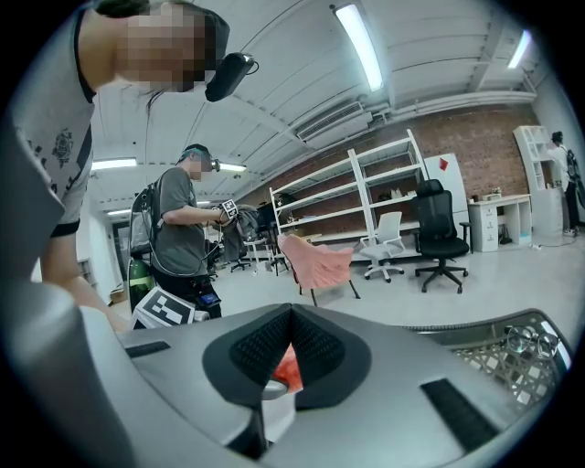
The surface at column 320, row 180 or the surface at column 410, row 305, which one's closer?
=> the surface at column 410, row 305
If you stretched a string from the surface at column 326, row 278 straight to the surface at column 274, row 185, how long would it be? Measure in cm.
=> 299 centimetres
Judging from the image, how far is the surface at column 199, row 132 from the surface at column 320, row 180? Measure in cm.
=> 231 centimetres
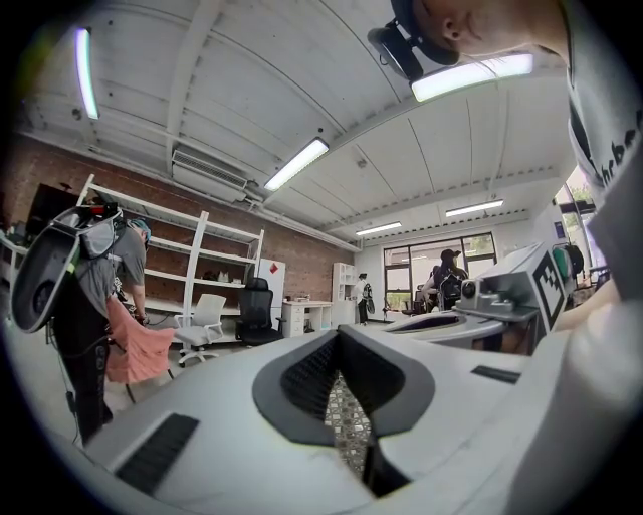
The surface at column 218, row 157 or the surface at column 273, row 234, which one's closer?
=> the surface at column 218, row 157
If you stretched a string from the surface at column 218, row 157 straight to the surface at column 257, row 273, how long would it be? Measure in cm.
=> 174 centimetres
Judging from the image, how far is the surface at column 238, row 244 from the surface at column 297, row 140? Measure in cm.
=> 198 centimetres
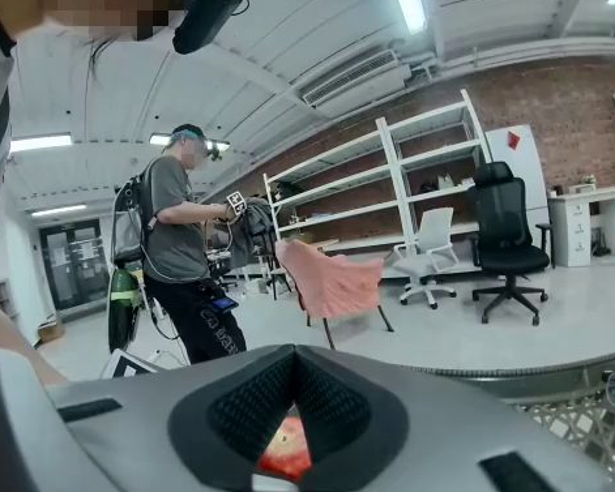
The surface at column 344, row 265 or the surface at column 376, row 67, which one's closer?
=> the surface at column 344, row 265
If you stretched a string from the surface at column 344, row 265 straight to the surface at column 290, row 184, how long would it be? Measure in cm.
=> 208 centimetres
Judging from the image, how far is the surface at column 376, row 67 from the surface at column 256, row 76? Measure in cm.
=> 127 centimetres
